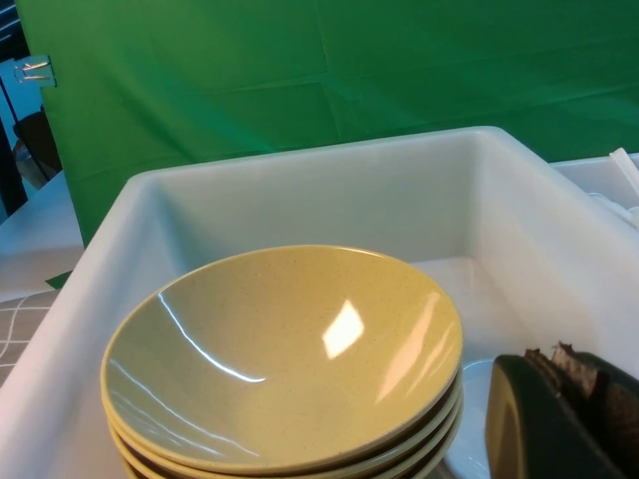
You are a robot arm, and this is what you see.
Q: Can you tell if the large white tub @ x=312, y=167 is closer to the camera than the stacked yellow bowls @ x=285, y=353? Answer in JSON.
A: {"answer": false}
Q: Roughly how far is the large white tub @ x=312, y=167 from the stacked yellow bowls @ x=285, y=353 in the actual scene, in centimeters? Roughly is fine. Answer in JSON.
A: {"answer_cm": 27}
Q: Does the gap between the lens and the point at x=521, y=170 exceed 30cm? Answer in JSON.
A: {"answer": true}
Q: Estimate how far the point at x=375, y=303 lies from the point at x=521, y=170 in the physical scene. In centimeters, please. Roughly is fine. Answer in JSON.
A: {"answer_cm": 23}
